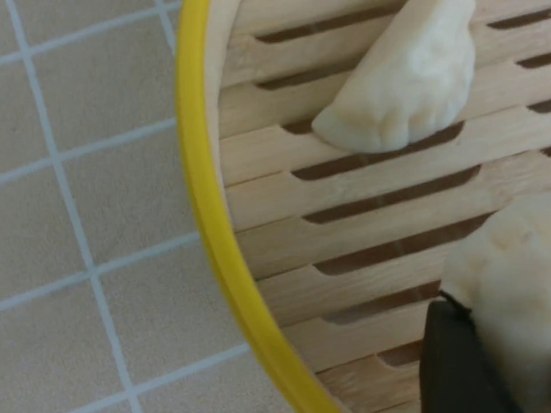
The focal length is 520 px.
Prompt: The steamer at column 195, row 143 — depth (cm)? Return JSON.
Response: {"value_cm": 11.8}

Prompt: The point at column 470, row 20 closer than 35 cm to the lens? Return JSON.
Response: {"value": true}

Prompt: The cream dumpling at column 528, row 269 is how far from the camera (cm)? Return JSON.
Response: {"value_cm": 10.4}

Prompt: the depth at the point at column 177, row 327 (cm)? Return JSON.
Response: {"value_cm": 17.8}

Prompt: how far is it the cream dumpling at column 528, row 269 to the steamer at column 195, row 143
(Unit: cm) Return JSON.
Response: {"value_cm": 7.6}

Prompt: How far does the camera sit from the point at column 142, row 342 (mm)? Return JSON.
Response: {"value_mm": 177}

